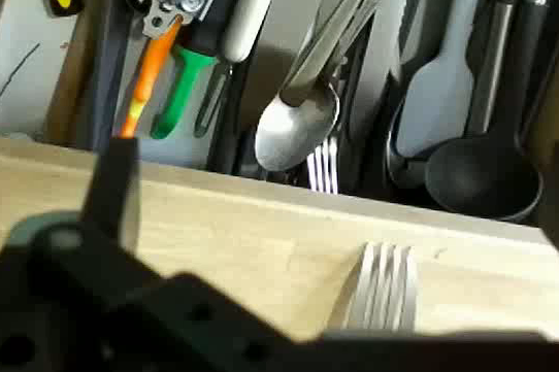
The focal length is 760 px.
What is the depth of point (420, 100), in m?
0.59
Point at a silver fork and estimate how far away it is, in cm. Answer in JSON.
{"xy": [382, 309], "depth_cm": 44.5}
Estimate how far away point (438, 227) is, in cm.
44.8
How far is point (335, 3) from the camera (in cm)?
56.9
